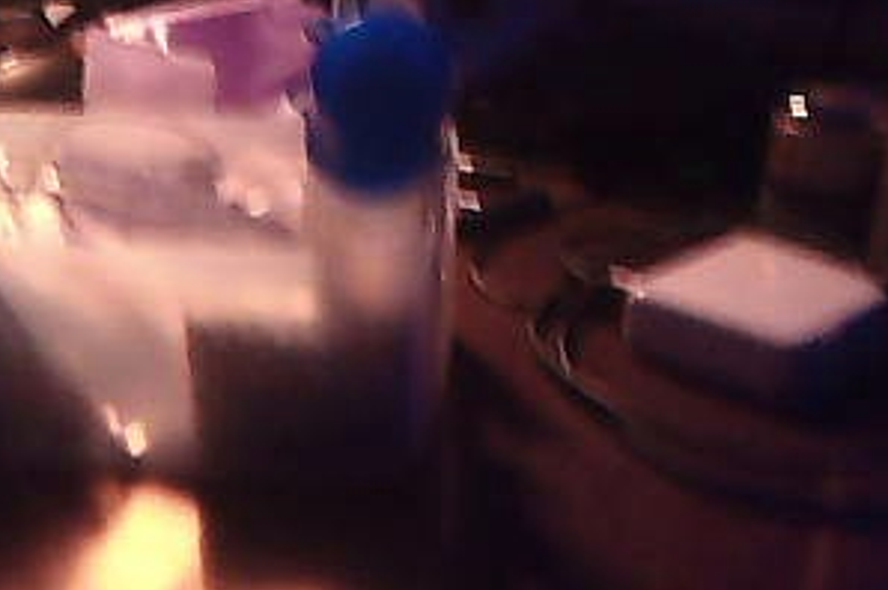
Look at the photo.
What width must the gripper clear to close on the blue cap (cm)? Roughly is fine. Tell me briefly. 4 cm, roughly.
